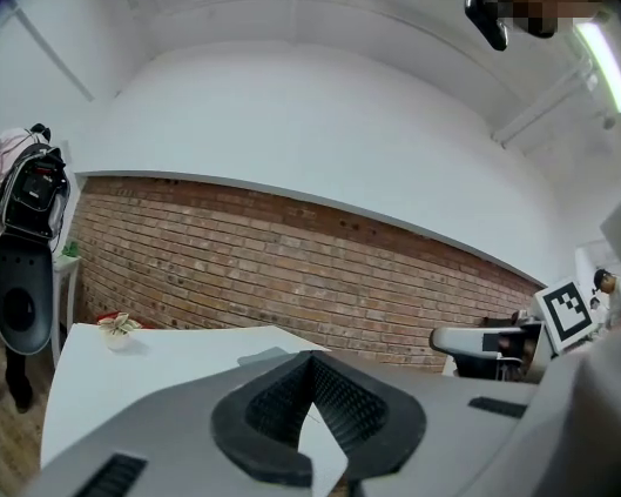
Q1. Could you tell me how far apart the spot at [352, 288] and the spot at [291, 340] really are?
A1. 42.2 cm.

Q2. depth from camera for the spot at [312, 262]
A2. 93.5 cm.

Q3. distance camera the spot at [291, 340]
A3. 69.9 cm.

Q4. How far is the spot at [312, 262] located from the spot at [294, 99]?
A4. 105.7 cm.

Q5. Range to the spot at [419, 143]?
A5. 99.3 cm.

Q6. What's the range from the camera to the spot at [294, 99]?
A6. 97.3 cm.

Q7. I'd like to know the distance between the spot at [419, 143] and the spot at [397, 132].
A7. 17.0 cm.

